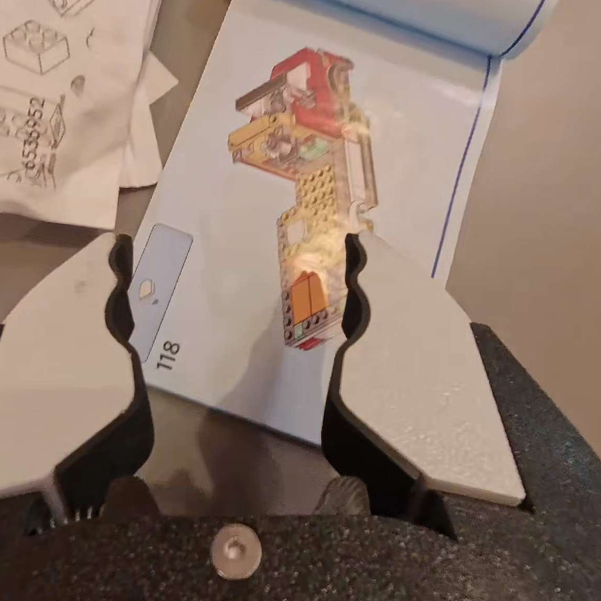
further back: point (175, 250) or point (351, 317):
point (175, 250)
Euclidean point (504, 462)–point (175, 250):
0.132 meters
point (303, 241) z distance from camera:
0.176 meters
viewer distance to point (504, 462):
0.071 meters
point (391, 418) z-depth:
0.074 meters
